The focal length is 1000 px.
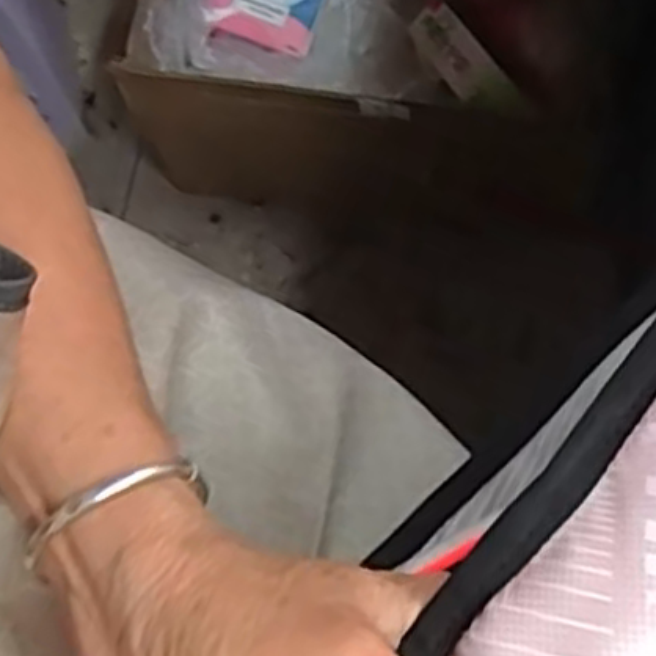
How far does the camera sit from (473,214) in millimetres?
1002

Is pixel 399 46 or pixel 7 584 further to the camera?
pixel 399 46

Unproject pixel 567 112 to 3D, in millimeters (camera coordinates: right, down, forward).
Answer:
(226, -204, 915)

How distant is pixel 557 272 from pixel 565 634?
846 mm

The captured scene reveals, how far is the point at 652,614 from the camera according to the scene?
0.721ft

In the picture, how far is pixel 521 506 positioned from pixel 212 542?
81mm

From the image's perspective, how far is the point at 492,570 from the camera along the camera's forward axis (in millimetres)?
243

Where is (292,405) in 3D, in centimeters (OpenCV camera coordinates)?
(-1.4, 3.2, 42.7)

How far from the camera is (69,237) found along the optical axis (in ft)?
1.08

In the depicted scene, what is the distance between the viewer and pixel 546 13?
1000mm

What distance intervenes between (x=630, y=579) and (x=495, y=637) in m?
0.03

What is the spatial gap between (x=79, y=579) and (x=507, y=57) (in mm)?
837

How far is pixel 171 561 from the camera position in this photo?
0.856ft

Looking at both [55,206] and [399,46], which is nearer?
[55,206]

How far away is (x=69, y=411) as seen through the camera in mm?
289

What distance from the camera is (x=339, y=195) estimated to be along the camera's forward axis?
42.30 inches

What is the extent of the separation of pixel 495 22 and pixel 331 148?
22.5 centimetres

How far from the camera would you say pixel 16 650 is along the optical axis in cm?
32.7

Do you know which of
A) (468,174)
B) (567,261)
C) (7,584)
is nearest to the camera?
(7,584)

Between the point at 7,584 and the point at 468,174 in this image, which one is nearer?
the point at 7,584

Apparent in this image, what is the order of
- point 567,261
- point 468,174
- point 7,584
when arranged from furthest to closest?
point 567,261
point 468,174
point 7,584

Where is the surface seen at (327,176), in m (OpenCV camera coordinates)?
(0.000, -0.162, 1.046)

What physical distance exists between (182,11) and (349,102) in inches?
9.40
